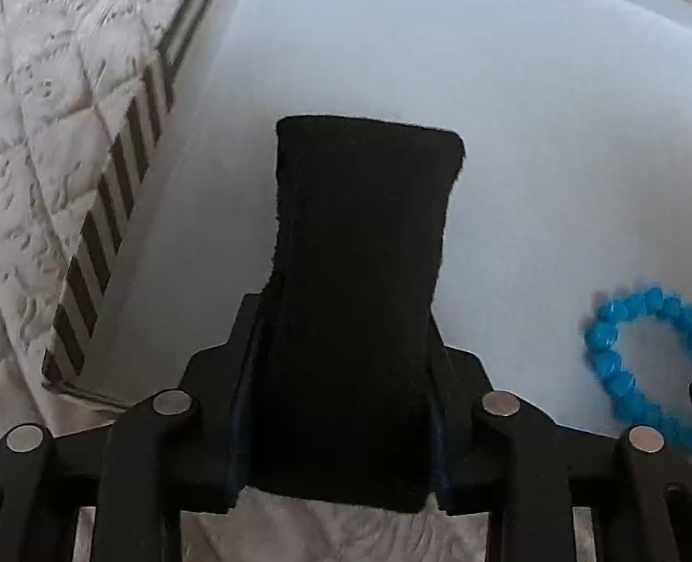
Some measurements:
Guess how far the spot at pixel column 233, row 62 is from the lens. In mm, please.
164 mm

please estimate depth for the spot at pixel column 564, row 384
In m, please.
0.14 m

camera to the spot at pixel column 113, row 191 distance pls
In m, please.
0.13 m

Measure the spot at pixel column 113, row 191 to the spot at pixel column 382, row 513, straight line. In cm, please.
12 cm

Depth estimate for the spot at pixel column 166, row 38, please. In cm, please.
14 cm

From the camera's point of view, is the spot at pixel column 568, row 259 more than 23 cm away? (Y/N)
N

